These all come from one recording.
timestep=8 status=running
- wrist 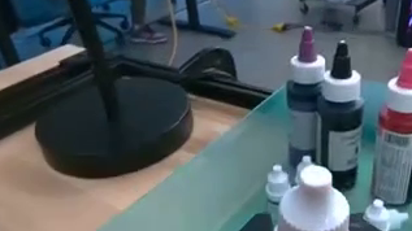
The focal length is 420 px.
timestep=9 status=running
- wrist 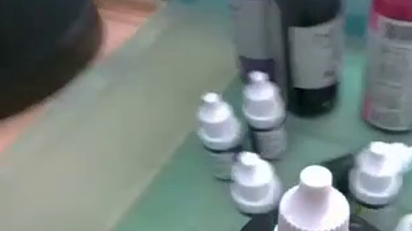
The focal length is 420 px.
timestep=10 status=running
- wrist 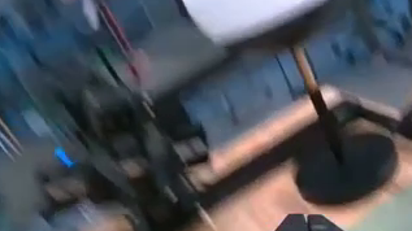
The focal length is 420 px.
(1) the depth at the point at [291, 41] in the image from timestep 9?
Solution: 19.9 cm.
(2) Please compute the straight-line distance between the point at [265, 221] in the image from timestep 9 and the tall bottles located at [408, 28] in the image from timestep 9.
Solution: 12.0 cm.
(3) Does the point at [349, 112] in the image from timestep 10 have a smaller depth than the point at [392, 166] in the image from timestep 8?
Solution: Nope.
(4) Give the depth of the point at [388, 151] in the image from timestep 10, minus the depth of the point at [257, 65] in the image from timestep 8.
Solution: -199.3 cm.
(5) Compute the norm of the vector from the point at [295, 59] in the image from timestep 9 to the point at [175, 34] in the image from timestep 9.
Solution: 6.5 cm.
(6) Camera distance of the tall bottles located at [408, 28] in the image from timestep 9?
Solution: 17.0 cm.
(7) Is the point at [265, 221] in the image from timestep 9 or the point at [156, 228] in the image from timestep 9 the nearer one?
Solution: The point at [265, 221] in the image from timestep 9.
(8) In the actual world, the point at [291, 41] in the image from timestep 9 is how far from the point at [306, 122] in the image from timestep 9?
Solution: 5.3 cm.
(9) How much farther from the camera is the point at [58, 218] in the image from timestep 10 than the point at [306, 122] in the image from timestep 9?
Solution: 21.9 cm.
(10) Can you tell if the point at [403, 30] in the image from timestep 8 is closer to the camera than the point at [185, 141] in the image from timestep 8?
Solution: Nope.
